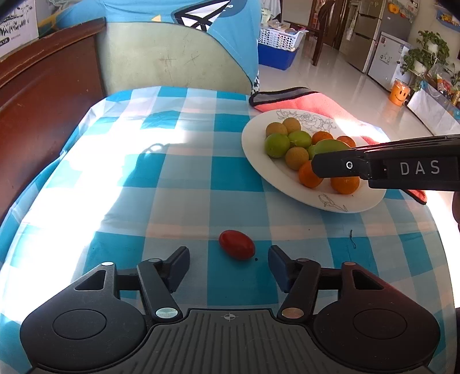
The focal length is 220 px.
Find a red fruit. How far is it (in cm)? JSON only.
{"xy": [238, 246], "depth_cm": 16.7}
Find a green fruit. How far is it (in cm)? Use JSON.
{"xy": [277, 144], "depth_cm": 23.7}
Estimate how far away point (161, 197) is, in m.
0.21
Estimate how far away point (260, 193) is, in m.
0.22
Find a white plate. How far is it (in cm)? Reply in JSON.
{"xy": [273, 170], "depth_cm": 23.1}
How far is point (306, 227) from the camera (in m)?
0.20
